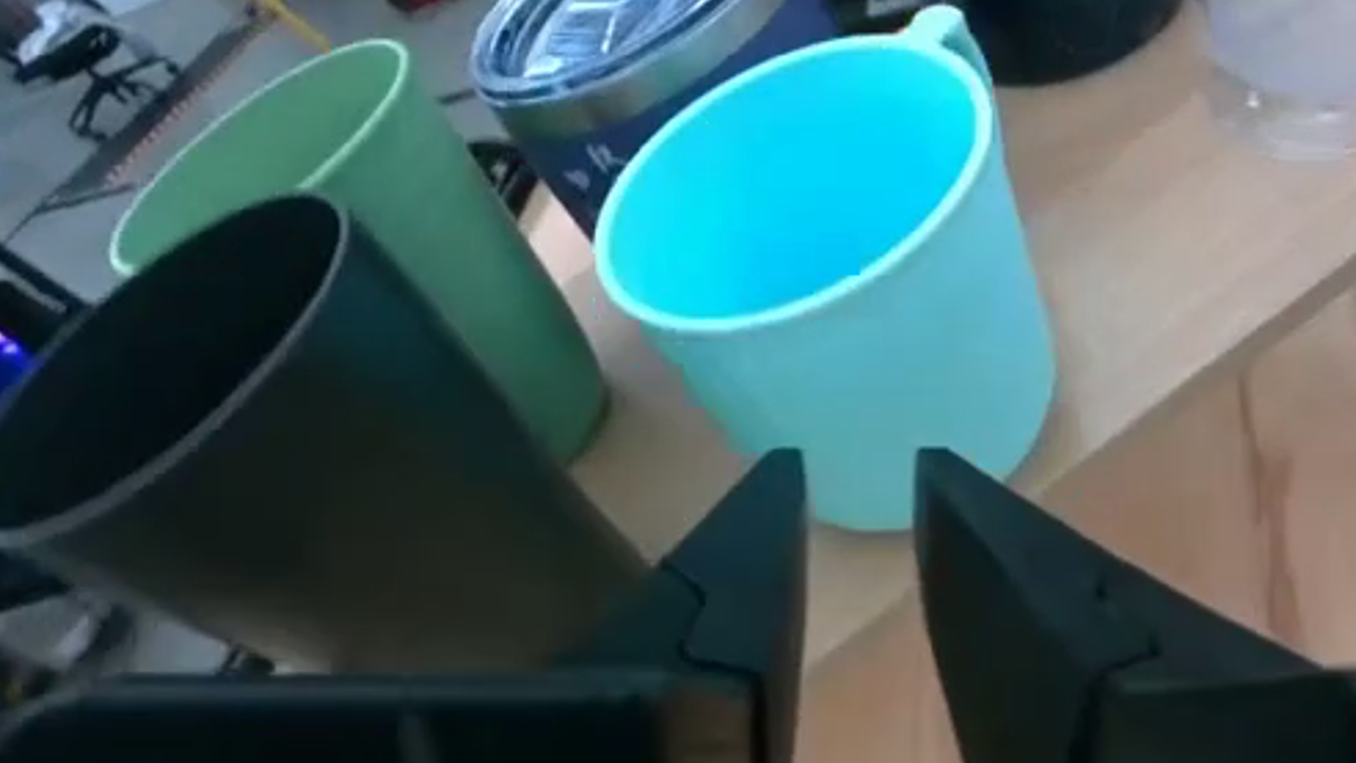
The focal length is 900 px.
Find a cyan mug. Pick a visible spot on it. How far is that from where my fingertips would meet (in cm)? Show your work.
Where the fingertips would meet: pixel (861, 495), depth ≈ 11.0 cm
Cyan mug: pixel (811, 252), depth ≈ 23.3 cm
Ahead = object depth - fingertip depth = 23.3 - 11.0 = 12.3 cm
Right of the fingertips ≈ -0.2 cm
Down from the fingertips ≈ -4.2 cm
Straight-line distance = √(ahead² + right² + down²) = √(12.3² + (-0.2)² + (-4.2)²) = 13.0 cm
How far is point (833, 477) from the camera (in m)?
0.20
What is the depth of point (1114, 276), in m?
0.25
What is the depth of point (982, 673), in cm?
8.0
